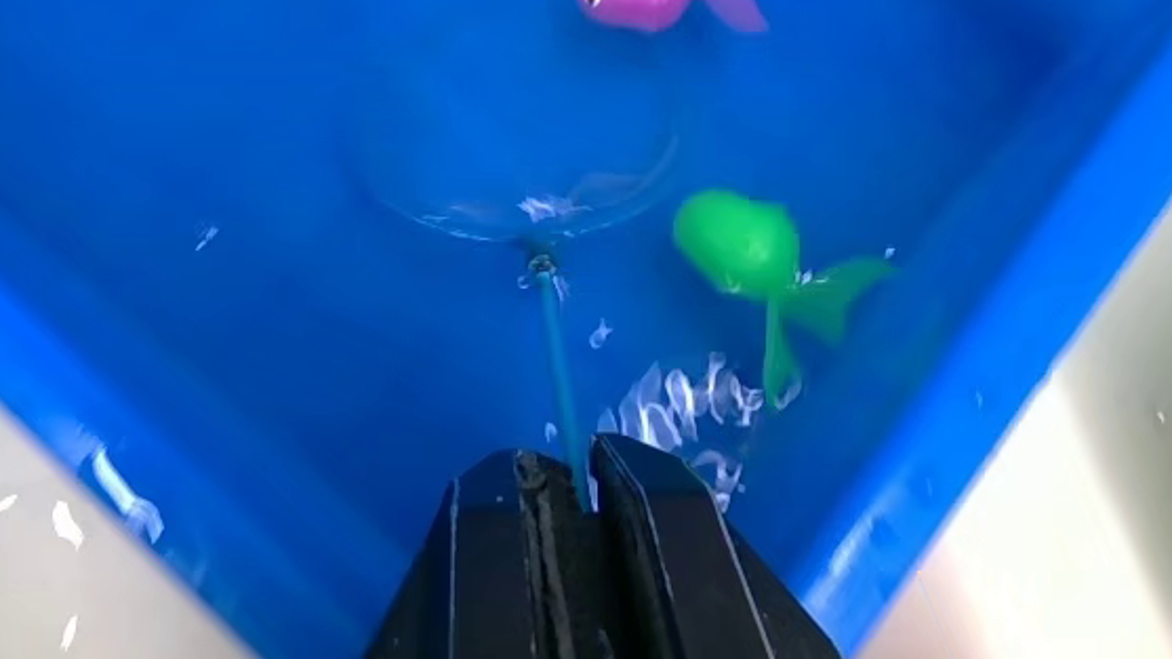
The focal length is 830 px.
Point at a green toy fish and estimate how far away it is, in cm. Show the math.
Pixel: (735, 238)
Opposite edges: (696, 194), (837, 339)
Size in the image = √((837 - 696)² + (339 - 194)²) = 202 px
Real size ≈ 3.6 cm
Distance from the camera = focal length · real size / size in the image = 830 · 3.6 / 202 = 14.8 cm
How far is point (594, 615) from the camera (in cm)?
6.7
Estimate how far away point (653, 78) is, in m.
0.171
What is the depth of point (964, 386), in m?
0.096
